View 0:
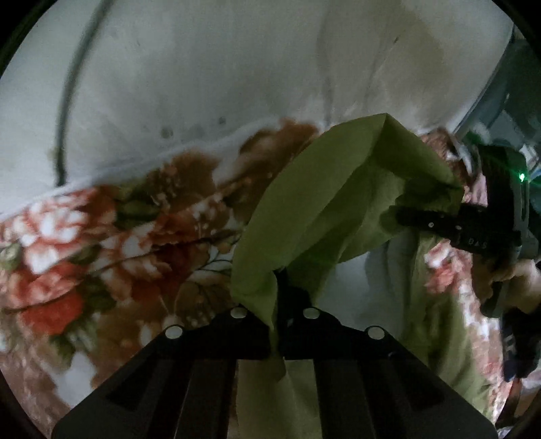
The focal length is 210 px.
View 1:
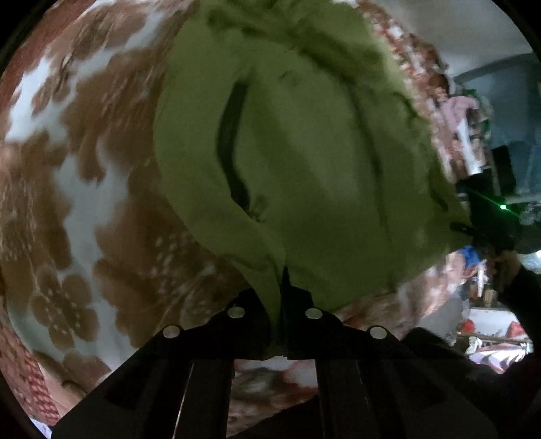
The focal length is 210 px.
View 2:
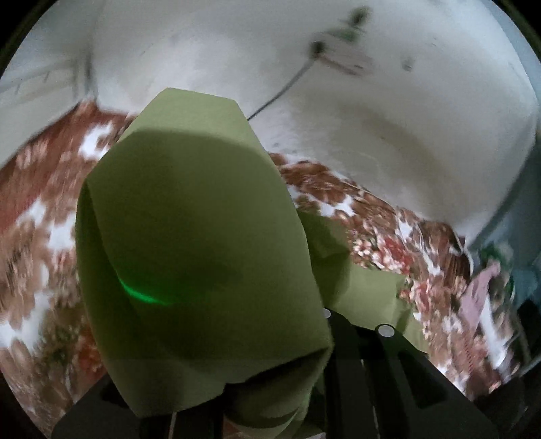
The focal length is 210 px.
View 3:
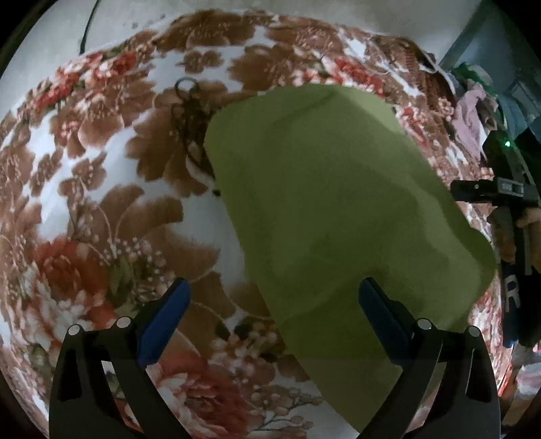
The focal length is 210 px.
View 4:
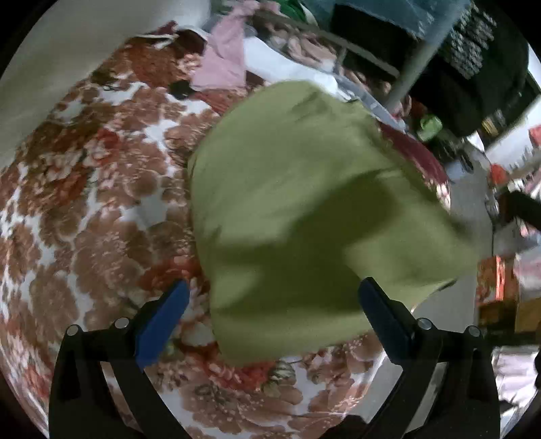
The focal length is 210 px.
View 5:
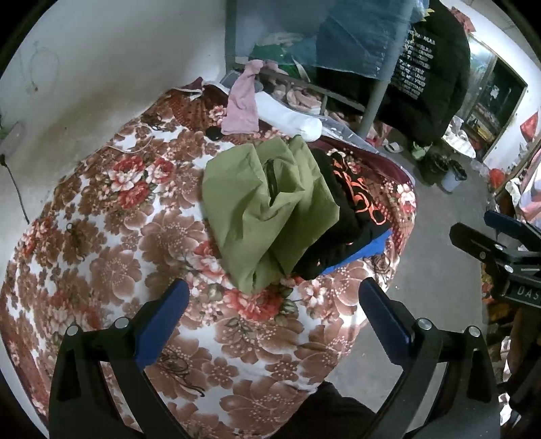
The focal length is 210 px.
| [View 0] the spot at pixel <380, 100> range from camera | 12.1 inches |
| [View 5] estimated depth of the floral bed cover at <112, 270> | 19.8 inches |
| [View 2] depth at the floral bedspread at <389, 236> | 24.4 inches |
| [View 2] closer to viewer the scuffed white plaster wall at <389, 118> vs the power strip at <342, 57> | the power strip |
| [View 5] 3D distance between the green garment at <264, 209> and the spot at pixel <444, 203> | 87.1 inches |
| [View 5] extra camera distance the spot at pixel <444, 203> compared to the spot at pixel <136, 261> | 42.5 inches |
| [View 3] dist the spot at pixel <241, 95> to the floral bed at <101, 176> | 9.3 inches |
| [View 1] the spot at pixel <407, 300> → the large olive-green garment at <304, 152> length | 13.2 inches |
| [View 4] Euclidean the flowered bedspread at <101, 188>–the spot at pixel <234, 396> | 21.1 inches |
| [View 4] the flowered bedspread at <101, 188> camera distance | 14.5 inches |
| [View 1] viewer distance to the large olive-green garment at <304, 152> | 6.3 inches |
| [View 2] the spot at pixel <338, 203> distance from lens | 24.6 inches |
